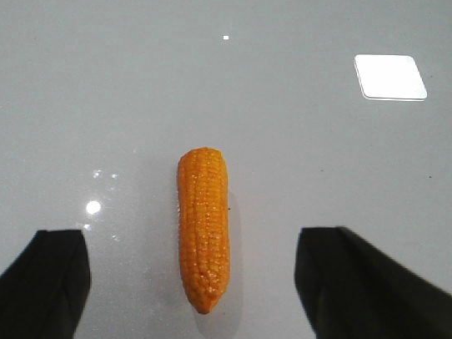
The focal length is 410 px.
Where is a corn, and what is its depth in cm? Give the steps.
Pixel: (203, 225)
Opposite edges: (202, 147), (205, 313)
Apparent span = √((205 - 202)² + (313 - 147)²) = 166 px
Physical span ≈ 13.4 cm
Depth = focal length × physical span / apparent span = 410 × 13.4 / 166 = 33.1 cm
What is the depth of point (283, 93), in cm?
45.6
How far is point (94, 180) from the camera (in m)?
0.390
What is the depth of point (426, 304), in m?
0.072
